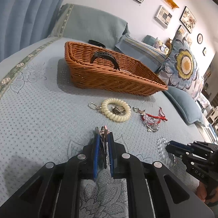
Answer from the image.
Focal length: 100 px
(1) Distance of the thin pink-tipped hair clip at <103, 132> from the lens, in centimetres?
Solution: 12.6 cm from the camera.
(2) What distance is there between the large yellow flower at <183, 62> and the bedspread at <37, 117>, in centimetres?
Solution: Looks like 65.6 cm.
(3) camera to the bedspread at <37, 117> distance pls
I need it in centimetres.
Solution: Maybe 11.5 cm.
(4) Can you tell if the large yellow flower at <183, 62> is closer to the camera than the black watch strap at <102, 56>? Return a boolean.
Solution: False
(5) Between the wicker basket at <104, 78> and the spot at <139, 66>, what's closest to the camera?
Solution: It's the wicker basket at <104, 78>.
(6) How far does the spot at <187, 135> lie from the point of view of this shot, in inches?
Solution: The camera is 10.8 in from the spot at <187, 135>.
